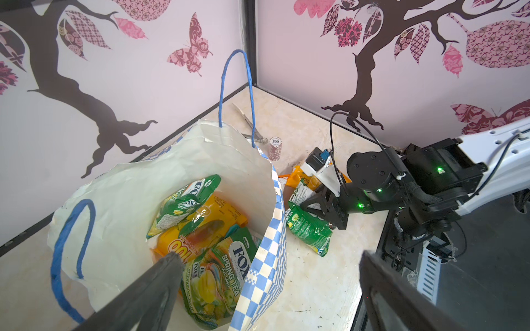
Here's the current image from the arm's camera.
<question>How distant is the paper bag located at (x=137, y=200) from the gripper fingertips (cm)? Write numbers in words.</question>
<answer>thirty-four centimetres</answer>
